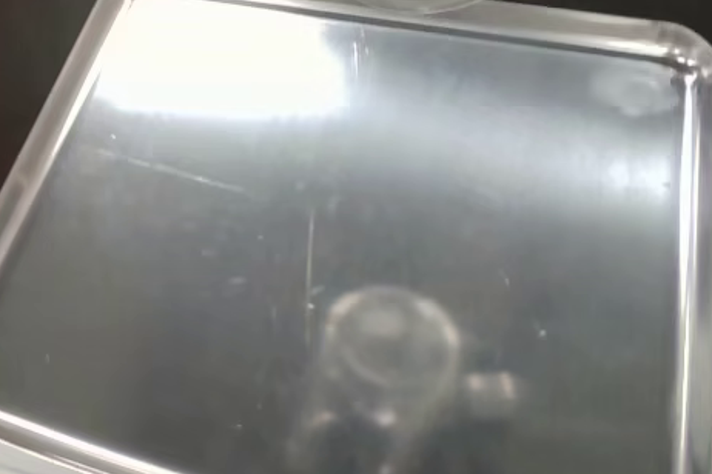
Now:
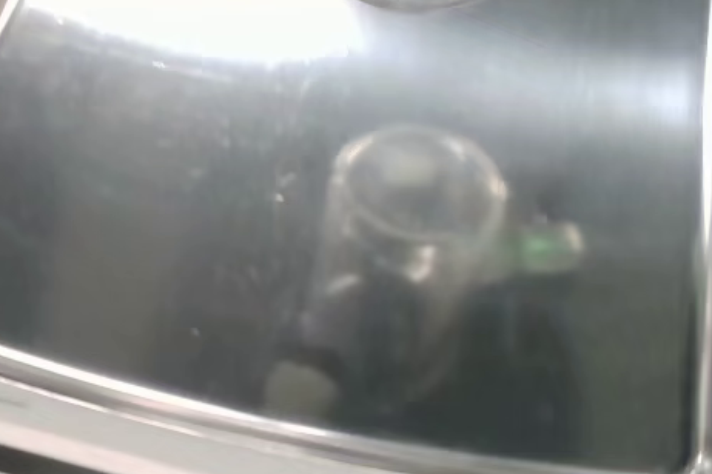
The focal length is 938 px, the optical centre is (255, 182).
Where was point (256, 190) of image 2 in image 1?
[289, 297]
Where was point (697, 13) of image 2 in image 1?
[673, 152]
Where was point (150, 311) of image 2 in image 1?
[196, 405]
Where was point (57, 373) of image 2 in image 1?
[114, 460]
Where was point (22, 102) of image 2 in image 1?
[80, 210]
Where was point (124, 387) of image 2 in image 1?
out of view
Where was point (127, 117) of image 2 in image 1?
[173, 227]
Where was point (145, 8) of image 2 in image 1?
[189, 128]
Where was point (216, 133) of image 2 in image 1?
[253, 243]
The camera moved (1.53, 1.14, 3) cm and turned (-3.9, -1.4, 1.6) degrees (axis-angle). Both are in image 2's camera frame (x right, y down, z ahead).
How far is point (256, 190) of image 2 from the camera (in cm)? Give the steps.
Same point in image 1: (289, 297)
Lens distortion: small
With the camera's turn undone = (289, 297) rotated by (3.9, 1.4, -1.6) degrees = (314, 231)
Disparity in x = 314 - 256 = 58 px
Pixels from centre = 314 - 255 = 59 px
Depth = (focal length * move right - pixels from centre * move ahead) / disparity = (938 * 1.53 - 59 * 3) / 58 = (1435.14 - 177) / 58 = 1258.14 / 58 = 21.7 cm
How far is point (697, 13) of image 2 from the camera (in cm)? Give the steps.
Same point in image 1: (673, 152)
Lens distortion: small
With the camera's turn undone = (673, 152) rotated by (3.9, 1.4, -1.6) degrees = (701, 75)
Disparity in y = 75 - 13 = 62 px
Pixels from centre = 75 - 182 = -107 px
Depth = (focal length * move down - pixels from centre * move ahead) / disparity = (938 * 1.14 - (-107) * 3) / 62 = (1069.32 - (-321)) / 62 = 1390.32 / 62 = 22.4 cm
